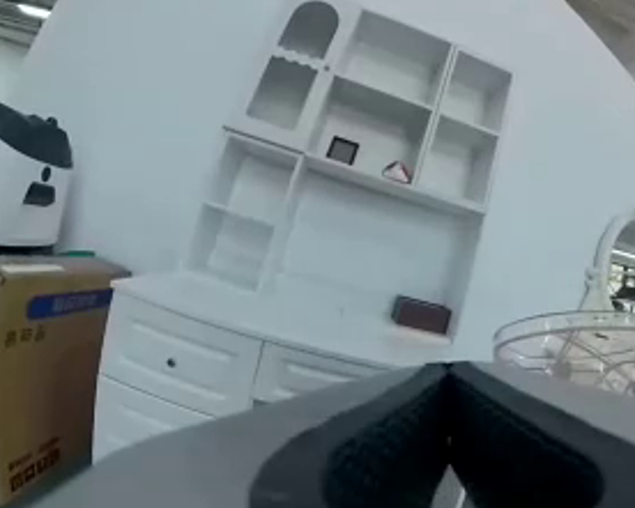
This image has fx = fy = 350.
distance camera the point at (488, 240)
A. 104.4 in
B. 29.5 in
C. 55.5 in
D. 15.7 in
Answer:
C
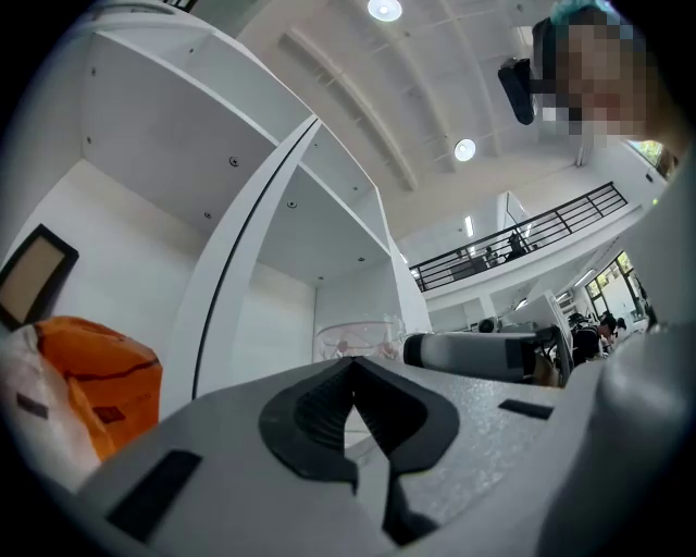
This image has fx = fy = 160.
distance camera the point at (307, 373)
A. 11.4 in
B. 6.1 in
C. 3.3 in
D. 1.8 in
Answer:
C
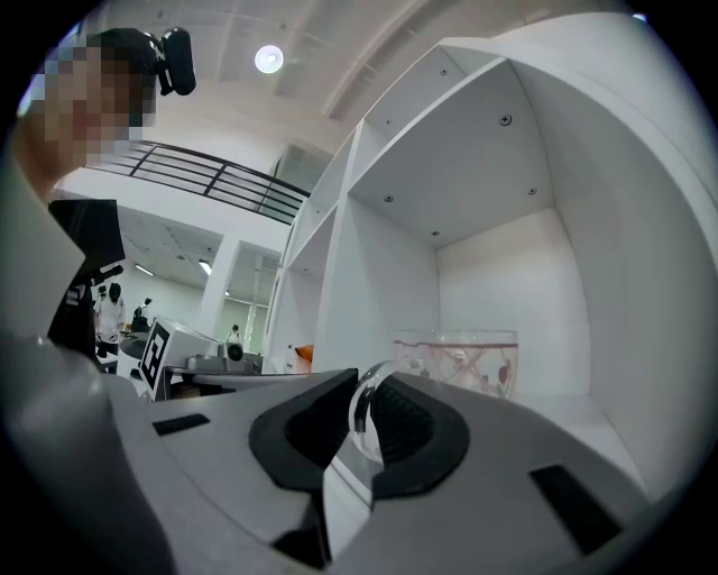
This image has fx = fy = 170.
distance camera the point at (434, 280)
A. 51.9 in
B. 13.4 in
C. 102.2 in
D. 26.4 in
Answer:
B
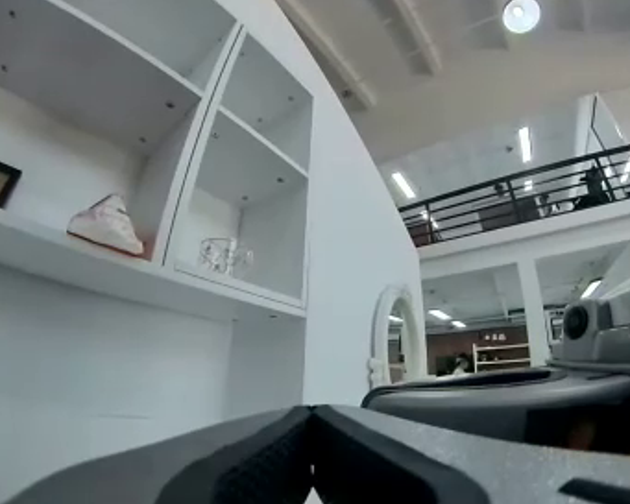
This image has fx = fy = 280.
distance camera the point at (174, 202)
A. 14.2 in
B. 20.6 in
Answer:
A
